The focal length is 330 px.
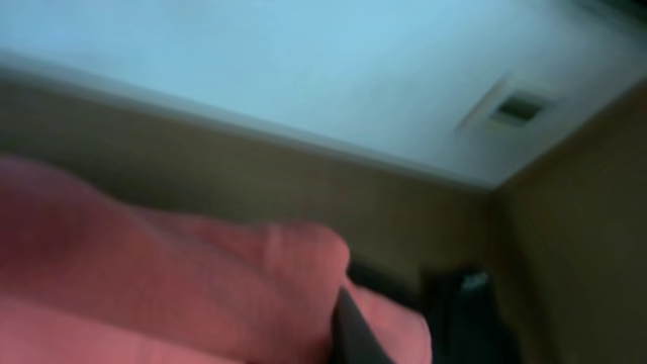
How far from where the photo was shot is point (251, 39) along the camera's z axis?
510 millimetres

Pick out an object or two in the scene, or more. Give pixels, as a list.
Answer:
- cloth (203, 283)

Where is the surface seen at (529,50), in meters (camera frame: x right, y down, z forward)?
(0.325, -0.205, 0.507)

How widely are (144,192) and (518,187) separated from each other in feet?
2.529

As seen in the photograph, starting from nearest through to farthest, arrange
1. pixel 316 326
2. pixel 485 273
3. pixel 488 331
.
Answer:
pixel 316 326
pixel 488 331
pixel 485 273

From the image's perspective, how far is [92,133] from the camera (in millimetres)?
510

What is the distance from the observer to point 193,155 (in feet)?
1.808

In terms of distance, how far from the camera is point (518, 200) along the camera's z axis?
2.463 ft

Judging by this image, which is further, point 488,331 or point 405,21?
point 488,331

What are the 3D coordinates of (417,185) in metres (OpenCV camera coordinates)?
(0.203, 0.009, 0.693)

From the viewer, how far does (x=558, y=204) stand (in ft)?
2.169

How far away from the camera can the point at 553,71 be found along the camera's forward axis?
537 millimetres

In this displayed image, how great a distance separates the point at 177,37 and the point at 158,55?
0.053 m

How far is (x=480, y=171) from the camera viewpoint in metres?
0.758

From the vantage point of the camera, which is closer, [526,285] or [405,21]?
[405,21]

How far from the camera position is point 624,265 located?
1.757ft

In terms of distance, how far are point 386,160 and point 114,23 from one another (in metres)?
0.538

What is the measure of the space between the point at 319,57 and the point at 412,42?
0.480ft
